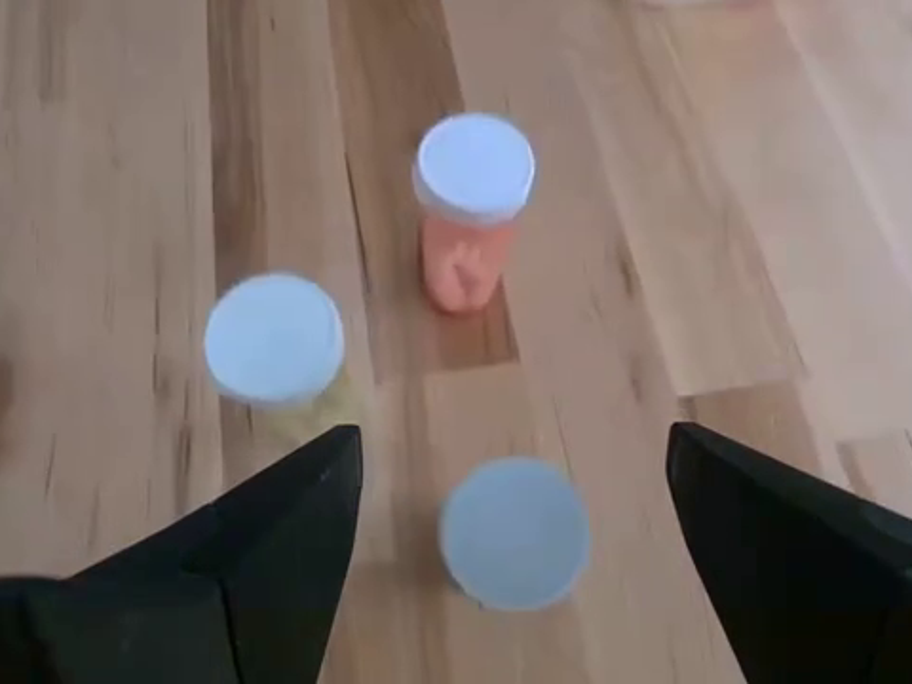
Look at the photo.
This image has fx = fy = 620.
Name the side of the orange bottle at (468, 215) where the yellowish bottle at (280, 356) is, right or left.
a. right
b. left
=> b
From the camera's view, to catch the yellowish bottle at (280, 356) before it topples sideways into the orange bottle at (468, 215), put the support on its right or left side?
a. left
b. right
=> b
If objects in the photo were listed from top to bottom, which of the orange bottle at (468, 215) or the yellowish bottle at (280, 356) would come earlier?
a. the yellowish bottle
b. the orange bottle
=> b
